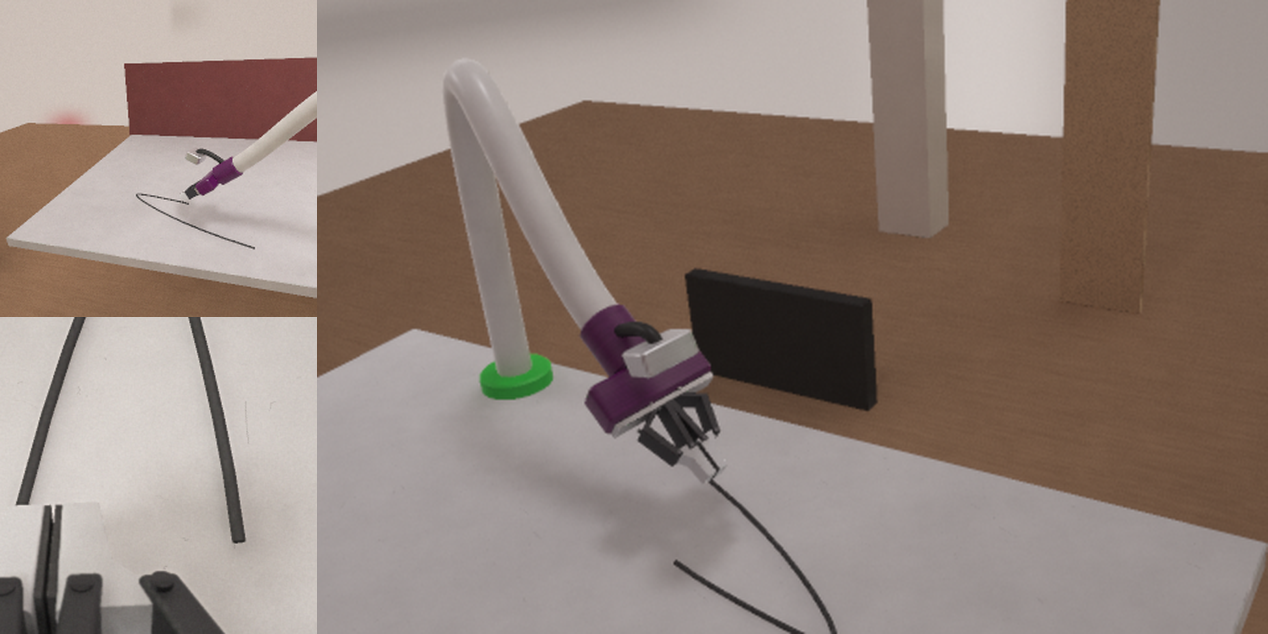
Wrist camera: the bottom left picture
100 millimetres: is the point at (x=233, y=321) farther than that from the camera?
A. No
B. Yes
B
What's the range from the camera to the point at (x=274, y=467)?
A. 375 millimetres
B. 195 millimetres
B
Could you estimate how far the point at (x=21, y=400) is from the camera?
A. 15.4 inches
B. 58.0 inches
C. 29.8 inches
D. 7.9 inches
D
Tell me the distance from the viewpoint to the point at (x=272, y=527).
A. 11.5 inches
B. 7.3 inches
B
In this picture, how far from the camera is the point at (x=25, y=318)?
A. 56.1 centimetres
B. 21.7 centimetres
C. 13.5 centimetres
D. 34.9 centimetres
B
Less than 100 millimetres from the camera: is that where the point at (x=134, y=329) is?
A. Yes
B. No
B
